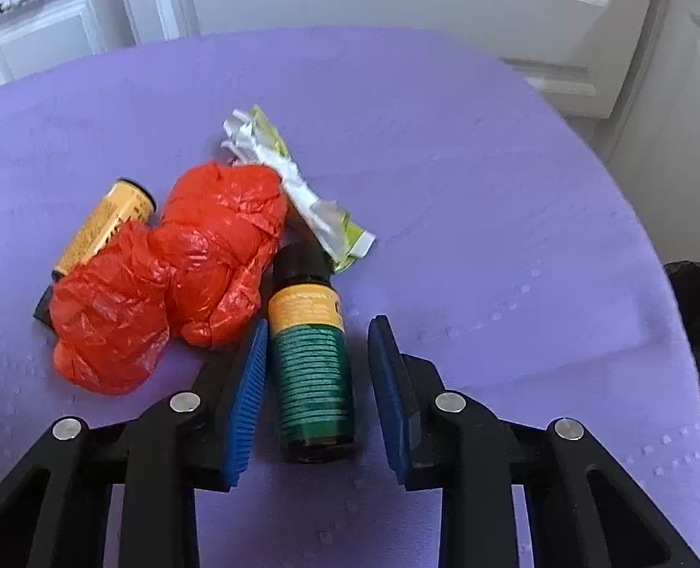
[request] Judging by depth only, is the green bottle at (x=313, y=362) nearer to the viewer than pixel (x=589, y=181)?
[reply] Yes
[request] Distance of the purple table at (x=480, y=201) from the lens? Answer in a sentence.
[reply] Looking through the camera, the purple table at (x=480, y=201) is about 0.165 meters away.
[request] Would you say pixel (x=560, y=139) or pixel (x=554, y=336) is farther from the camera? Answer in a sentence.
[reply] Between pixel (x=560, y=139) and pixel (x=554, y=336), the greater distance from the camera belongs to pixel (x=560, y=139).
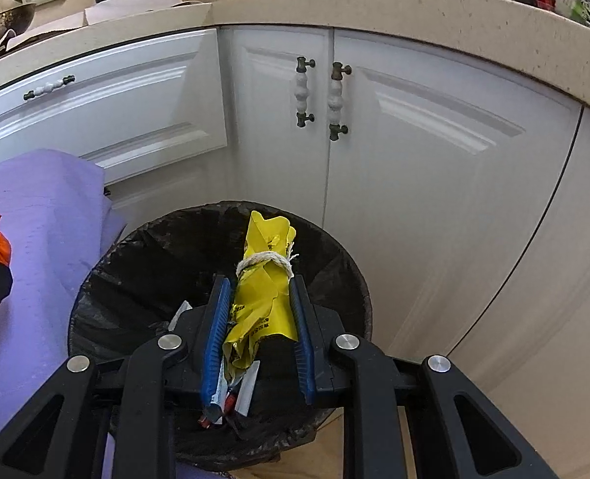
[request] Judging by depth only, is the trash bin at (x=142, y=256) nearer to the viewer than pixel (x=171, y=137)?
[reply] Yes
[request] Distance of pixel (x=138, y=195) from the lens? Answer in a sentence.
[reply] Looking through the camera, pixel (x=138, y=195) is about 0.727 meters away.
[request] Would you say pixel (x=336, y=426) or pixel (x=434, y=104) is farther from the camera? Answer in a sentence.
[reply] Between pixel (x=336, y=426) and pixel (x=434, y=104), the greater distance from the camera belongs to pixel (x=336, y=426).
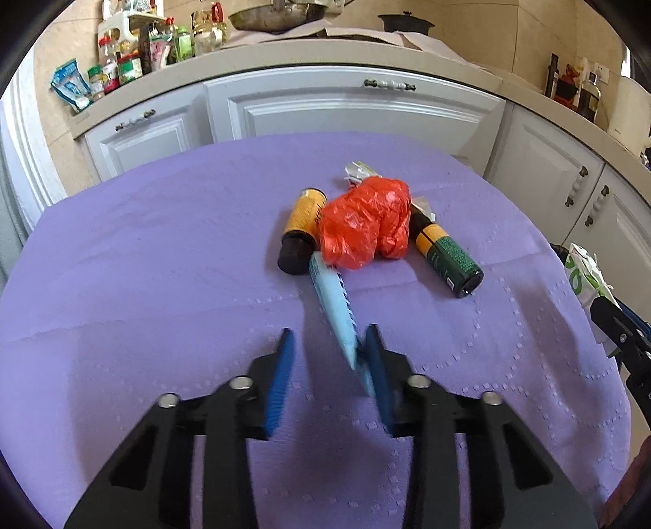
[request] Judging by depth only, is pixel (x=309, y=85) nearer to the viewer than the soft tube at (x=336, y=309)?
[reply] No
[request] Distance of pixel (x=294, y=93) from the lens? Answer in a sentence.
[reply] Looking through the camera, pixel (x=294, y=93) is about 0.416 meters away.
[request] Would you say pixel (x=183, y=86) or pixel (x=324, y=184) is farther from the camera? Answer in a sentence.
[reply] Between pixel (x=183, y=86) and pixel (x=324, y=184), the greater distance from the camera belongs to pixel (x=183, y=86).
